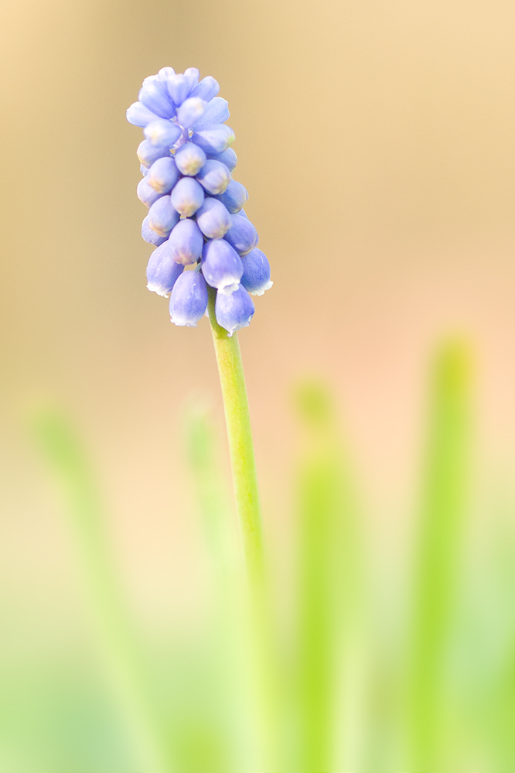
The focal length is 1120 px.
Query: Is the flower stalk at (240, 443) more remote from the camera than the green blurred shoot at (437, 553)? Write 1 for yes and 0 for no.
Result: 0
Query: Estimate how far from the lens the bell-shaped floret at (189, 299) is. (Unit: inches)
Result: 4.8 inches.
Query: Range to point (320, 459)? (Unit: inches)
Result: 5.7 inches.
Query: Guess how far the flower bud at (221, 265) is from the lens. (Unit: inches)
Result: 4.7 inches.
Query: Let me check the distance from the grape hyacinth flower at (204, 253) to the green blurred shoot at (437, 553). (Unit: inches)
Result: 2.0 inches.
Query: Let me know the depth of the grape hyacinth flower at (204, 253). (Unit: inches)
Result: 4.8 inches.
